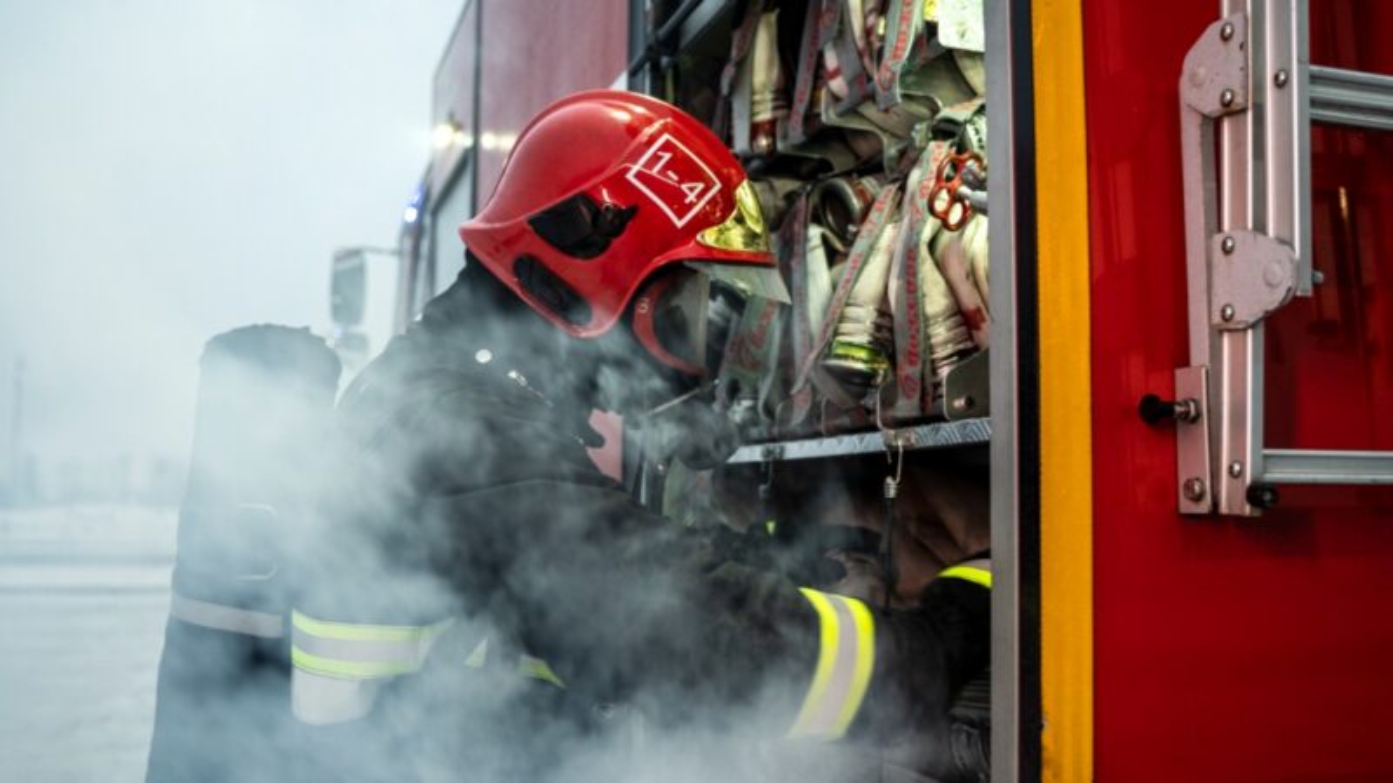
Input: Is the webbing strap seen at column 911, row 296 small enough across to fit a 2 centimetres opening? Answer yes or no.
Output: No.
